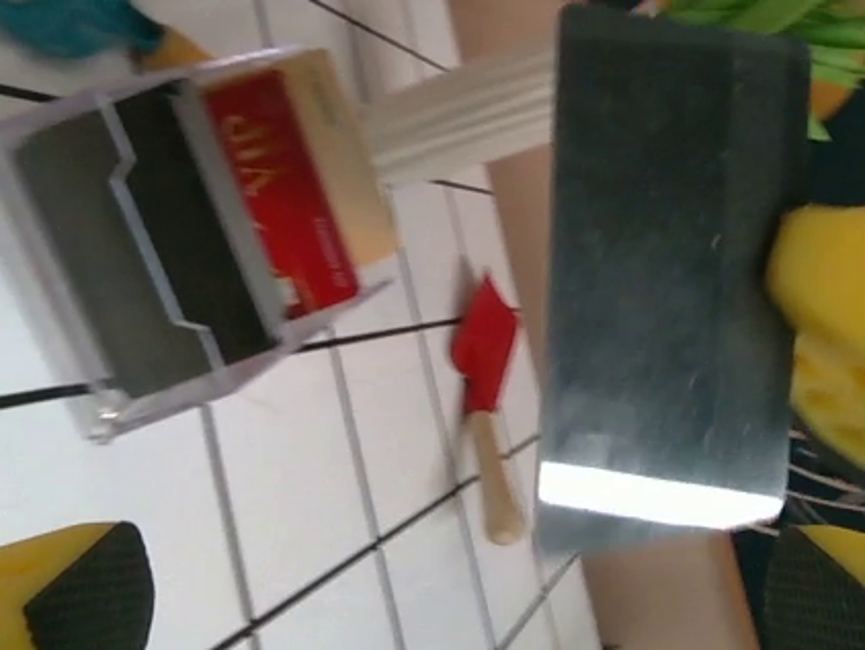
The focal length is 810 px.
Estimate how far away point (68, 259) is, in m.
0.26
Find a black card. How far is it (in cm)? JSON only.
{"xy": [667, 286], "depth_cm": 13.3}
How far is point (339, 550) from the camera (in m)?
0.37
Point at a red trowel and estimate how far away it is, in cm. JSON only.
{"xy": [486, 388], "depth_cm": 54.3}
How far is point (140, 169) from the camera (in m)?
0.25
